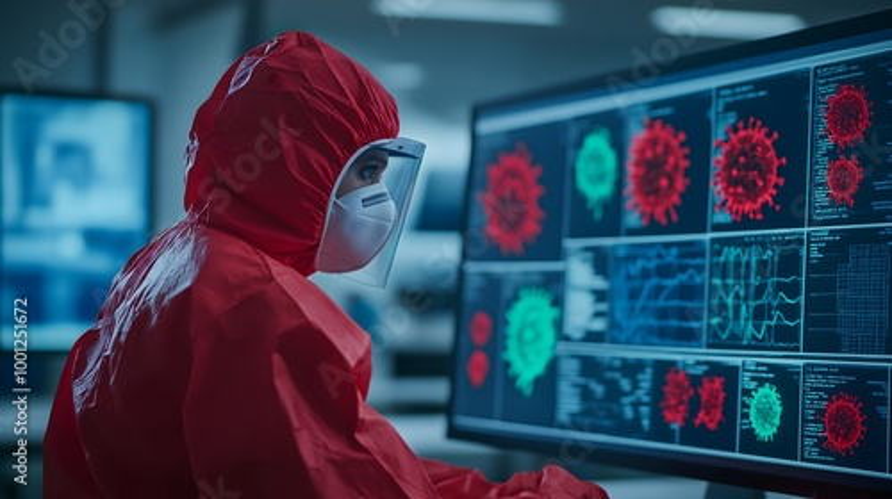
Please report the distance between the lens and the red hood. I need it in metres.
2.06 meters
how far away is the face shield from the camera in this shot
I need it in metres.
2.25 meters
